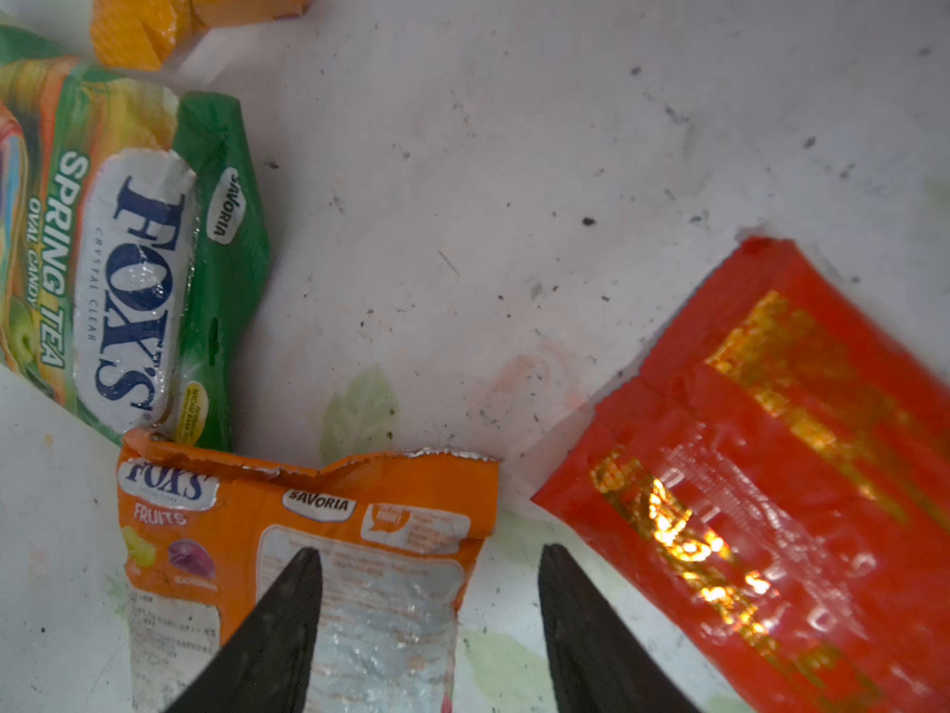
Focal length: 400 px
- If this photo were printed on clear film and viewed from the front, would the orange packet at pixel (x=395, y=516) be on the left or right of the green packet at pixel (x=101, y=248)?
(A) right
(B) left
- (A) right
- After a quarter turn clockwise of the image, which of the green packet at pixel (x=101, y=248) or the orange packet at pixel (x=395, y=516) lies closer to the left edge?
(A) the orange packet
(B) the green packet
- (A) the orange packet
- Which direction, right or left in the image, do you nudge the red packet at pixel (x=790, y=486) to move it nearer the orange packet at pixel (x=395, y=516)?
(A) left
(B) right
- (A) left
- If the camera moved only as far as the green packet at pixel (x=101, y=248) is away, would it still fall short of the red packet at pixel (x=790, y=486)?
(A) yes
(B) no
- (B) no
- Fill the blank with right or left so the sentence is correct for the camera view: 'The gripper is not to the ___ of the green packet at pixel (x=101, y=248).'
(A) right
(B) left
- (B) left
